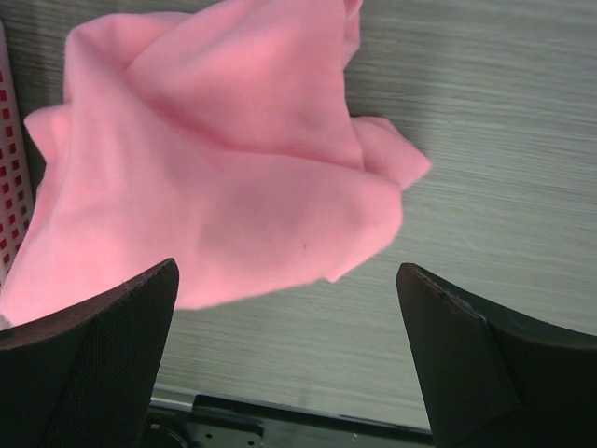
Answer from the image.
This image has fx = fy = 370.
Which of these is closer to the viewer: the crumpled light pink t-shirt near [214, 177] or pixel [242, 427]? the crumpled light pink t-shirt near [214, 177]
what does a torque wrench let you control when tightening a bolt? the tightening torque applied
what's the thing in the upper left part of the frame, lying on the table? crumpled pink cloth
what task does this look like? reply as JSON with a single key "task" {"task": "handling or folding a piece of cloth"}
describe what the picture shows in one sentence A rumpled pink piece of fabric lies on a greyish wood-look surface, with two dark gripper fingers reaching in from the bottom corners.
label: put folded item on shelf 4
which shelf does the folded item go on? shelf 4
